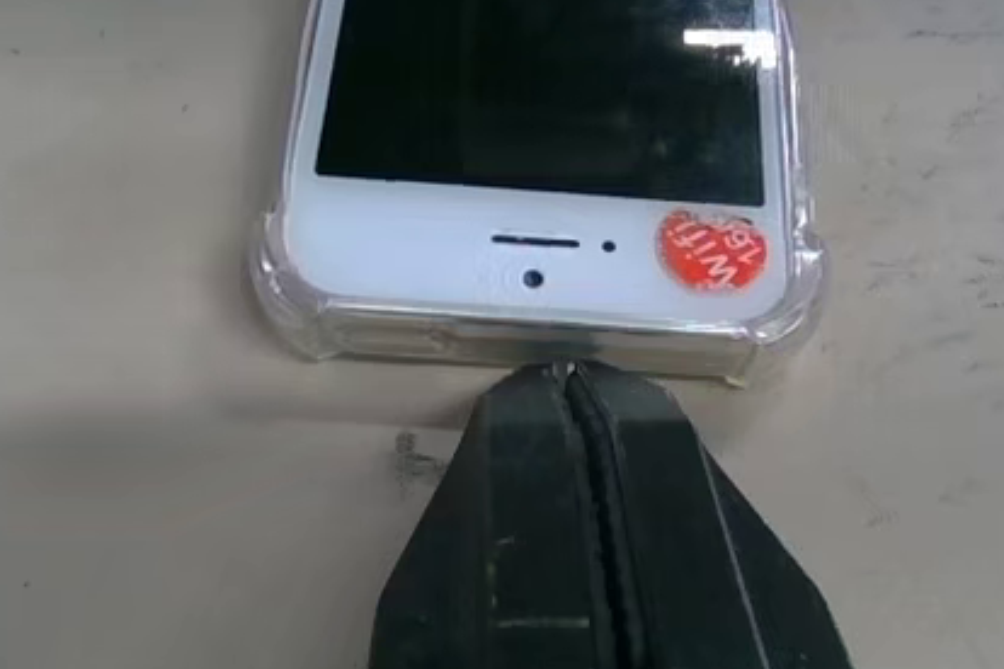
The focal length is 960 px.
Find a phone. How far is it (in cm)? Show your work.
Pixel: (546, 124)
Edges: (301, 65), (791, 65)
Size in pixels = 791 − 301 = 490 px
Actual size ≈ 5.9 cm
Distance = focal length × actual size ÷ size in pixels = 960 × 5.9 ÷ 490 = 11.6 cm
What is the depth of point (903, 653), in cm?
9.0
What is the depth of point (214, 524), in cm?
9.6
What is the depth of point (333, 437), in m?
0.10
